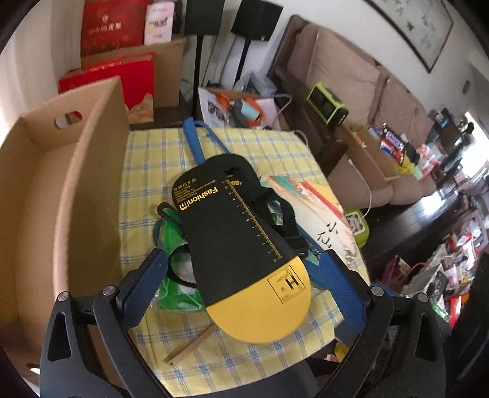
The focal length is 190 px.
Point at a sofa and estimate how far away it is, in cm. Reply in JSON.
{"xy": [351, 70], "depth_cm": 69.7}
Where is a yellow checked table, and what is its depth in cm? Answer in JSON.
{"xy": [144, 171], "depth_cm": 25.6}
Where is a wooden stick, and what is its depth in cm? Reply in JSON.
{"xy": [189, 346], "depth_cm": 14.9}
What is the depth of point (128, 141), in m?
0.275
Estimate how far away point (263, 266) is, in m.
0.157
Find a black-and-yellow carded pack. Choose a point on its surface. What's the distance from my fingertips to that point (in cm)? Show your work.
Where the fingertips would meet: pixel (242, 246), depth: about 13.1 cm
Black-and-yellow carded pack: pixel (241, 242), depth: about 17.4 cm
Ahead = object depth - fingertip depth = 17.4 - 13.1 = 4.3 cm
Right of the fingertips: about -0.1 cm
Down from the fingertips: about 0.8 cm
Straight-line distance = sqrt(ahead^2 + right^2 + down^2) = sqrt(4.3^2 + (-0.1)^2 + 0.8^2) = 4.4 cm
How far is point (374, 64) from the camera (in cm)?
76.2
